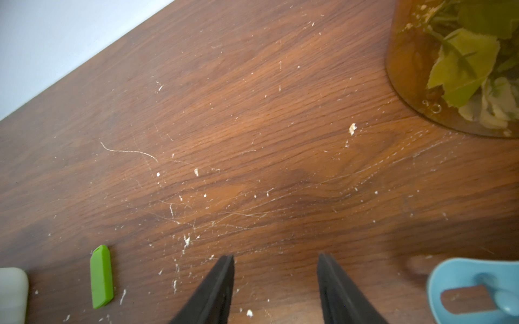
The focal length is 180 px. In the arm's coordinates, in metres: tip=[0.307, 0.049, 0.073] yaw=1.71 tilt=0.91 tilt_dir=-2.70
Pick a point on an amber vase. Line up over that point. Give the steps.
Amber vase: at (449, 70)
Where the gripper would land: (298, 260)
Error right in the image ≈ 0.111 m
Error up in the image ≈ 0.108 m
Image right, in the arm's axes = (cos(yaw), sin(yaw)) = (cos(1.71), sin(1.71)) = (-0.139, 0.990)
Image up, in the arm's axes = (-sin(yaw), cos(yaw)) = (-0.990, -0.139)
Move = error right × image right + error up × image up = 0.111 × (-0.139, 0.990) + 0.108 × (-0.990, -0.139) = (-0.122, 0.095) m
New position = tip + move = (0.307, 0.049) + (-0.122, 0.095) = (0.185, 0.144) m
Length of the move = √((-0.122)² + 0.095²) = 0.155 m
Lined up to begin with (within 0.02 m)? 0.155 ≥ 0.02, so no
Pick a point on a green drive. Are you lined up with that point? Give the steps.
Green drive: at (102, 276)
Where the gripper would land: (298, 260)
Error right in the image ≈ -0.214 m
Error up in the image ≈ -0.022 m
Image right, in the arm's axes = (cos(yaw), sin(yaw)) = (cos(1.71), sin(1.71)) = (-0.139, 0.990)
Image up, in the arm's axes = (-sin(yaw), cos(yaw)) = (-0.990, -0.139)
Move = error right × image right + error up × image up = -0.214 × (-0.139, 0.990) + (-0.022) × (-0.990, -0.139) = (0.052, -0.209) m
New position = tip + move = (0.307, 0.049) + (0.052, -0.209) = (0.359, -0.160) m
Length of the move = √(0.052² + (-0.209)²) = 0.215 m
Lined up (within 0.02 m)? 0.215 ≥ 0.02, so no
